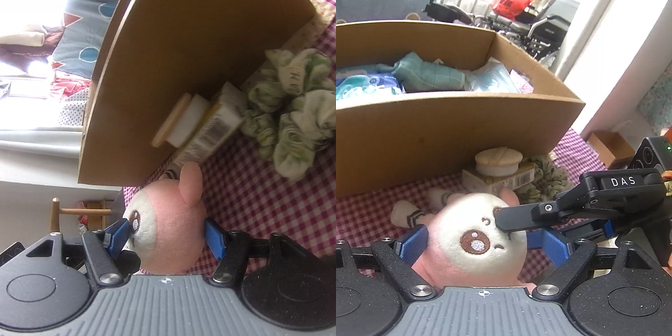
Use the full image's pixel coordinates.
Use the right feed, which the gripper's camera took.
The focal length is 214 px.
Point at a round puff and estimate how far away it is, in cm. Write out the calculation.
Location: (499, 162)
Edges: (475, 163), (522, 160)
Span in pixels = sqrt((522 - 475)^2 + (163 - 160)^2) = 47 px
True span: about 5.1 cm
Distance = focal length * true span / span in pixels = 214 * 5.1 / 47 = 23.2 cm
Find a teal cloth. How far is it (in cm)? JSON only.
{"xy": [426, 74], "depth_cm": 31.7}
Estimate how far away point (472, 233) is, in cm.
12.8
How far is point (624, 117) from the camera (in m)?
1.08
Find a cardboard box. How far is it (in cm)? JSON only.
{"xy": [426, 139], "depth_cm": 17.9}
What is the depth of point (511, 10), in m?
1.03
